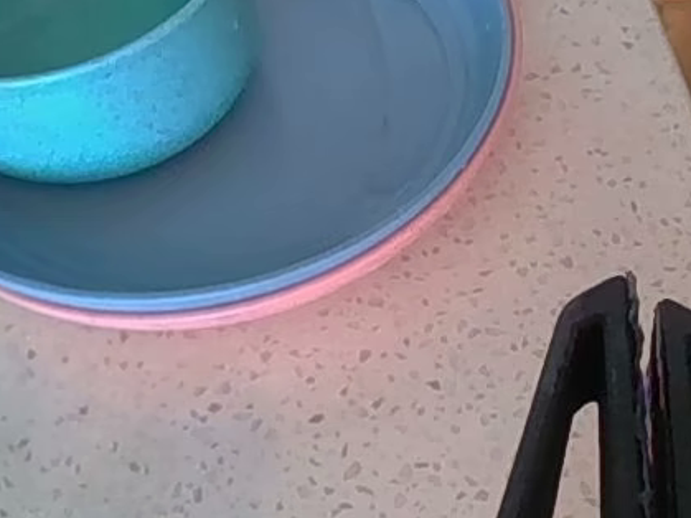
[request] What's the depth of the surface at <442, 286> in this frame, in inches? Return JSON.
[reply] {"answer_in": 12.8}
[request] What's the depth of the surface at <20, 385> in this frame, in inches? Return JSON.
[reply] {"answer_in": 13.1}
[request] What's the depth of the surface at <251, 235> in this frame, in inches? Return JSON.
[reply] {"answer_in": 13.3}
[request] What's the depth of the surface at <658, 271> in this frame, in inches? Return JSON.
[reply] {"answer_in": 12.5}
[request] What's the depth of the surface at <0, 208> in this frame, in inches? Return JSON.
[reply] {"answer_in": 13.4}
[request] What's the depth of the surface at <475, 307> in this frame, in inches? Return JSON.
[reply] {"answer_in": 12.6}
